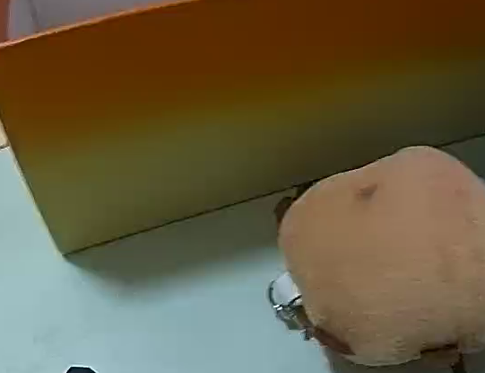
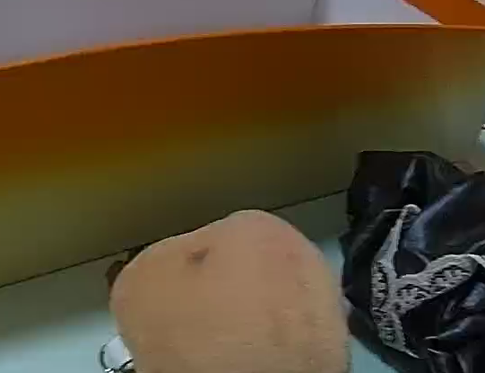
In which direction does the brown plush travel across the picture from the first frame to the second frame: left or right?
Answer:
Left
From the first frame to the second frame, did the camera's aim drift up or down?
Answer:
Up
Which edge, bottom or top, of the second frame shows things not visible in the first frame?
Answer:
Top
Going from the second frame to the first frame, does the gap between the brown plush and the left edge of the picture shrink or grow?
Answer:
Grow
